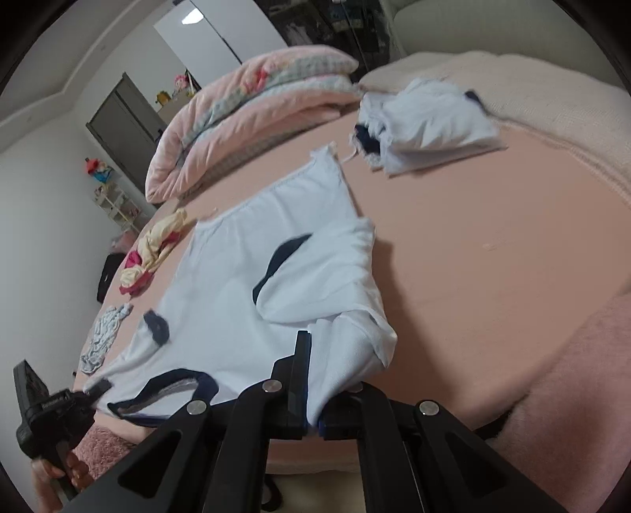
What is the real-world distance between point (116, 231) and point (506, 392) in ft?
10.07

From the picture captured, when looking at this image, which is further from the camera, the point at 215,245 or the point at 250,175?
the point at 250,175

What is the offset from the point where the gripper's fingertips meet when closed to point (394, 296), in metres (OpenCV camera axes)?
(0.068, -0.015, 0.076)

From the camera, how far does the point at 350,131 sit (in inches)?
21.07

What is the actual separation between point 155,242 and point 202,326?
1.539ft

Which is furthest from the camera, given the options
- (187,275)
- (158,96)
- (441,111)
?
(158,96)

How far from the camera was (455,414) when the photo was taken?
121 millimetres

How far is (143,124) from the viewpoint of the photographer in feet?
6.04

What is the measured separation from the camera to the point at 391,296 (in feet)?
0.68

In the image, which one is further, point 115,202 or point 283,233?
point 115,202

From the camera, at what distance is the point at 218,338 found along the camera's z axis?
0.26 metres

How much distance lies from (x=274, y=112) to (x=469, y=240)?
714 millimetres

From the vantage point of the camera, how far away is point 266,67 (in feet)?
1.95

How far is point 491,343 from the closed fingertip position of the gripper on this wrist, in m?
0.13

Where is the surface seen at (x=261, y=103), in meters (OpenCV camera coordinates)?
(-0.174, -0.544, 0.641)

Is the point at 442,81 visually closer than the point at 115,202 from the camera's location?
Yes

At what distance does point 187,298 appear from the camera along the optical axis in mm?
364

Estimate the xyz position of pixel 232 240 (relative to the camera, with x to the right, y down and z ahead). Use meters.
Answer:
(-0.146, -0.054, 0.410)

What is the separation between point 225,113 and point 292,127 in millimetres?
262

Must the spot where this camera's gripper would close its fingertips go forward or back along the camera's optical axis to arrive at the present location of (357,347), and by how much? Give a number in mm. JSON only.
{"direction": "back", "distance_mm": 43}

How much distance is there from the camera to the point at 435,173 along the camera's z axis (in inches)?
10.95

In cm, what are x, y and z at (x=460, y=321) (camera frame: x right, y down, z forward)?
(11.1, 3.9, 16.0)

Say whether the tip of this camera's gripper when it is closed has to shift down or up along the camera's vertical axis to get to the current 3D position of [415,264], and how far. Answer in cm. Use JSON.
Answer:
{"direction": "up", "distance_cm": 4.3}

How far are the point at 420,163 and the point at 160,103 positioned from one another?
2585mm

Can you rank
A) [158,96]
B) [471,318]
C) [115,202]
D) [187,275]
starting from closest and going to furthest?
[471,318]
[187,275]
[158,96]
[115,202]

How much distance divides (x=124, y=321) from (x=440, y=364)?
715mm

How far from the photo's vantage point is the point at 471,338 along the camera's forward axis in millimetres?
147
